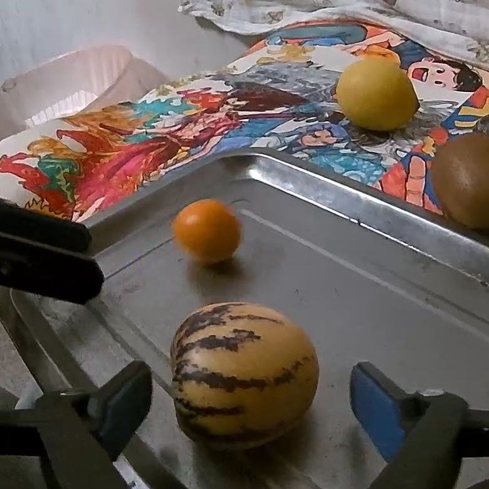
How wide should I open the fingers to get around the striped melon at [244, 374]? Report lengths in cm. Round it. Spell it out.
four centimetres
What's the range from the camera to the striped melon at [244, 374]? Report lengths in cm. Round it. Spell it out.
thirteen centimetres
